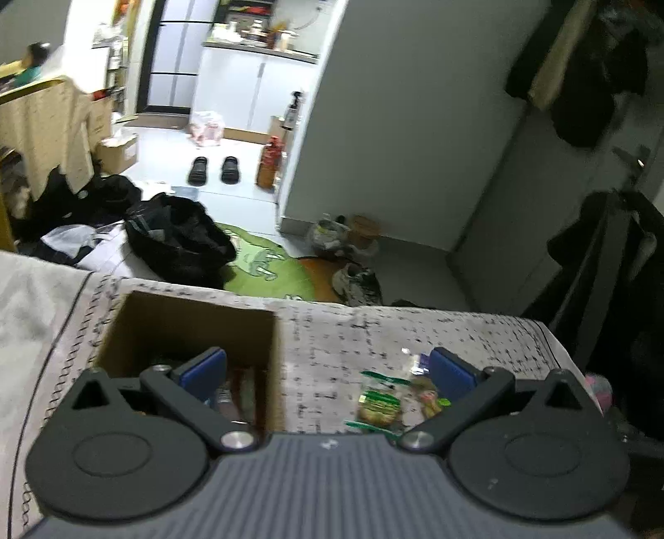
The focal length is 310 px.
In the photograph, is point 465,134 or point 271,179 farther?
point 271,179

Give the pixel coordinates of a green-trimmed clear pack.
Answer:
[380, 404]

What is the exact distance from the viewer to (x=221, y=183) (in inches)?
61.62

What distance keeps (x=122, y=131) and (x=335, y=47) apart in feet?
4.572

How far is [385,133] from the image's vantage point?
1.133 m

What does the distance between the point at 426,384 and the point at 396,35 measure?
3.760 feet

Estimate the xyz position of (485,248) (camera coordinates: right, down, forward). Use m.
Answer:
(0.744, -0.133, 1.318)

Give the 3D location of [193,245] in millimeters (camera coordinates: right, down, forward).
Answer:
(-426, -97, 912)

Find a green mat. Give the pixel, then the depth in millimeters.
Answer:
(265,265), 1167 millimeters

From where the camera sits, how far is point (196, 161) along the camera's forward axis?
1.493 meters

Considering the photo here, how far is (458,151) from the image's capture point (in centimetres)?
120.1

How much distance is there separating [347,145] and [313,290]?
591 mm

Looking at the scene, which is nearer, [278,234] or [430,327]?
[430,327]

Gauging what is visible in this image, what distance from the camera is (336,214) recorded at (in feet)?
4.479

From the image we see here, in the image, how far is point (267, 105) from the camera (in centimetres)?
202.7

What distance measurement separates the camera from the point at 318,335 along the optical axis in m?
0.388

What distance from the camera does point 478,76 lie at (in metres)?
0.958

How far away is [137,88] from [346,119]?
2346 millimetres

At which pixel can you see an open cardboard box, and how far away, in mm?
[191,327], 272 mm

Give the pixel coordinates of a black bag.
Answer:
(178, 240)

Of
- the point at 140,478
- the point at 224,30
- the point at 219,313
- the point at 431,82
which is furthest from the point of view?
the point at 224,30
